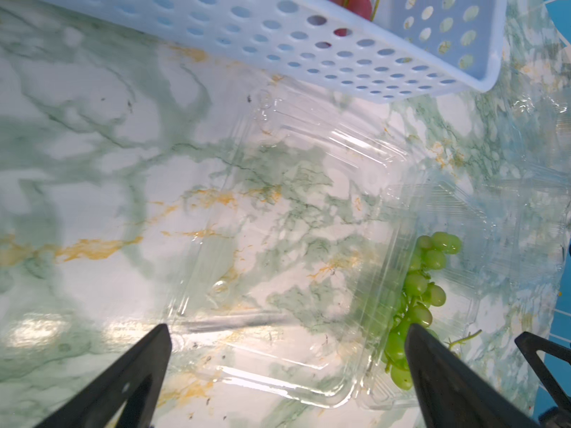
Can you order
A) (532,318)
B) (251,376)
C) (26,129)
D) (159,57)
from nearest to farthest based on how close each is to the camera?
1. (26,129)
2. (159,57)
3. (251,376)
4. (532,318)

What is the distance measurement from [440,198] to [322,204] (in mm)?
174

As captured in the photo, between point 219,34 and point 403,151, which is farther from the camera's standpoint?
point 403,151

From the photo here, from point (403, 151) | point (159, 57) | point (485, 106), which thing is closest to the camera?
point (159, 57)

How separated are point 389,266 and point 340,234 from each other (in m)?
0.080

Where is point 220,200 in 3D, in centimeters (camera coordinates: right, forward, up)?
(-4.4, 16.2, 0.9)

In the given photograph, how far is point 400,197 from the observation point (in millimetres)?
251

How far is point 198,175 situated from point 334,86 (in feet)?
0.395

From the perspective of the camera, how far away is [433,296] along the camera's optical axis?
0.783 feet

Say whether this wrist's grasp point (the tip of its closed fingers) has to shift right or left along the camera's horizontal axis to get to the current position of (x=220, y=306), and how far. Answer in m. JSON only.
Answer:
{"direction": "left", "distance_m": 0.045}

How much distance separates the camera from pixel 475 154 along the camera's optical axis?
1.032ft

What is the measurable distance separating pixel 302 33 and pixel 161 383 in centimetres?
15.5

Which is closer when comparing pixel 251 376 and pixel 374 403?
pixel 251 376

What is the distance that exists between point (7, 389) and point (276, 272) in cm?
15.4

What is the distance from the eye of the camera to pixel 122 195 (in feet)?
0.444

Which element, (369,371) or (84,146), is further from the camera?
(369,371)

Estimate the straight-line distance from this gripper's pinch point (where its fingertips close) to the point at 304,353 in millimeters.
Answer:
137

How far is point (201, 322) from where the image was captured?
0.549 feet

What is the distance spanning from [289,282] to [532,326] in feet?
1.967

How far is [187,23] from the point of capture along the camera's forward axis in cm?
11.3

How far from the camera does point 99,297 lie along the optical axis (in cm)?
13.7

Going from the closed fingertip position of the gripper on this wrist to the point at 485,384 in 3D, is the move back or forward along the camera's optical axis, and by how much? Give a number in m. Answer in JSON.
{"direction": "back", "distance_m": 0.029}

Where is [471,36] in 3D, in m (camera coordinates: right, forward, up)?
(0.125, 0.157, 0.112)

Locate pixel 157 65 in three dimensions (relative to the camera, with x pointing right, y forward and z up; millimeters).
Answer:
(-74, 134, 81)

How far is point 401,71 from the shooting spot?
0.470 feet

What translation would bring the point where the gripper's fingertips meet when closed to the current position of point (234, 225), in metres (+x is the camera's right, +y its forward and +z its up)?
(-0.035, 0.071, 0.038)

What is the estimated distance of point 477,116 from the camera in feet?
1.005
